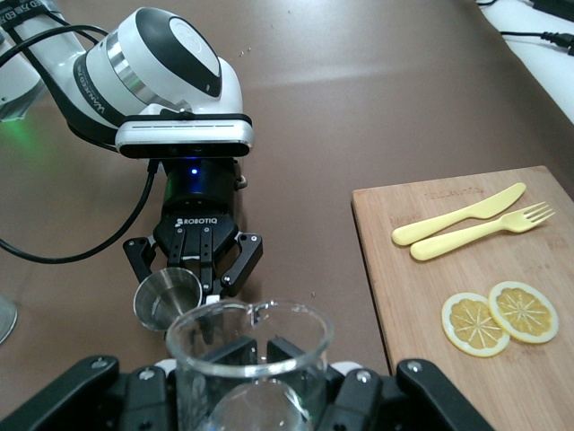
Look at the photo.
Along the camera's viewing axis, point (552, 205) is 38.6cm out.
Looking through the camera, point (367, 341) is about 33.8cm away.
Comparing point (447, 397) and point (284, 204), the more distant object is point (284, 204).
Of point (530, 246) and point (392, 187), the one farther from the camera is point (392, 187).
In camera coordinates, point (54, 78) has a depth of 30.5cm.
